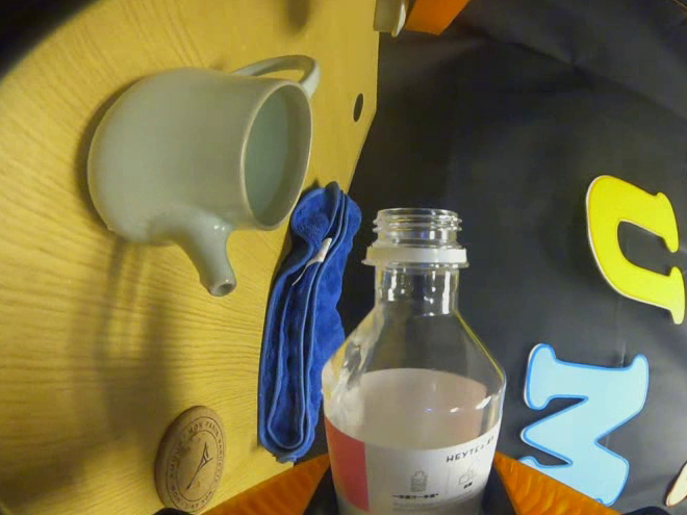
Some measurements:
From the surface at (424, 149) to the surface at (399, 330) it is 57 centimeters.
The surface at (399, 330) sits 9 centimeters from the camera.
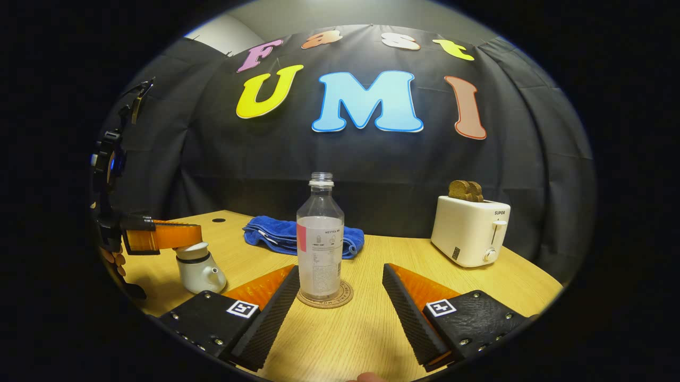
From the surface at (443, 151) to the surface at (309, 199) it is 42 centimeters.
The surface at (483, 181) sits 38 centimeters from the camera.
